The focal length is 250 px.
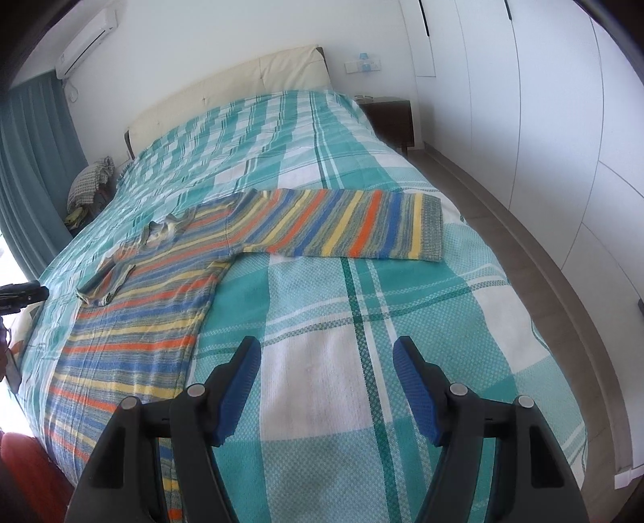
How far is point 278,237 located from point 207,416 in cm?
24.5

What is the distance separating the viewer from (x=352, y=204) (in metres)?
0.30

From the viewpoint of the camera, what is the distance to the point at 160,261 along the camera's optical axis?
13.45 inches

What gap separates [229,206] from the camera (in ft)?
1.29

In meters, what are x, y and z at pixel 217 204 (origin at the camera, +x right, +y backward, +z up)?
(-0.198, -0.413, 0.133)

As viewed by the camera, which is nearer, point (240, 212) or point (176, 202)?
point (240, 212)

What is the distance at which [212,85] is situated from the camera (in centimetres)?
117.6

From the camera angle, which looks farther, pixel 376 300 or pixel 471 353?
pixel 376 300

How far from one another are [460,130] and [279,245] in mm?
1392

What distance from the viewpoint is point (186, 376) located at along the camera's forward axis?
7.23 inches

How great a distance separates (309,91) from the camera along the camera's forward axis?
1248 mm

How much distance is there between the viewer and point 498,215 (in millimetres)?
967

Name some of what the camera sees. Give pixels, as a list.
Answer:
- bed (322,121)

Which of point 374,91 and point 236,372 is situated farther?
point 374,91

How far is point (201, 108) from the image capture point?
126.0 cm

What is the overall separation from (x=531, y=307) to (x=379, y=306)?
81.1 centimetres

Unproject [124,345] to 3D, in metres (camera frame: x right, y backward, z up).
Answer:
(-0.250, -0.224, -0.085)

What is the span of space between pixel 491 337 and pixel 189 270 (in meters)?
0.34
